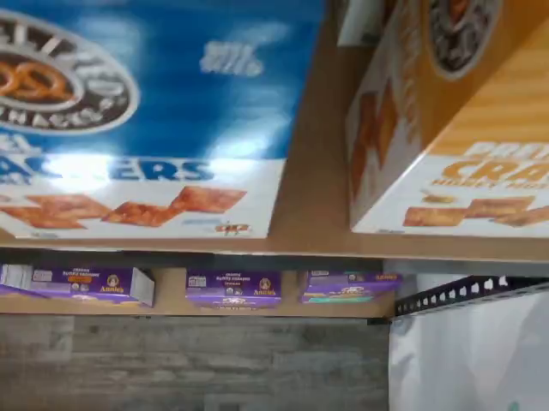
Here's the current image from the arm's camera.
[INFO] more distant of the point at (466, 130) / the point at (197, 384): point at (197, 384)
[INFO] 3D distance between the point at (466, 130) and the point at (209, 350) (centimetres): 89
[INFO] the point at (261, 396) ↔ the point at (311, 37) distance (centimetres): 94
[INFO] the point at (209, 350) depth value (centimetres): 98
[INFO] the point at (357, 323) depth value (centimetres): 101
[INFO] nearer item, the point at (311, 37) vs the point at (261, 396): point at (311, 37)
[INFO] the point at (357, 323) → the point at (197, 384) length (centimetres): 32
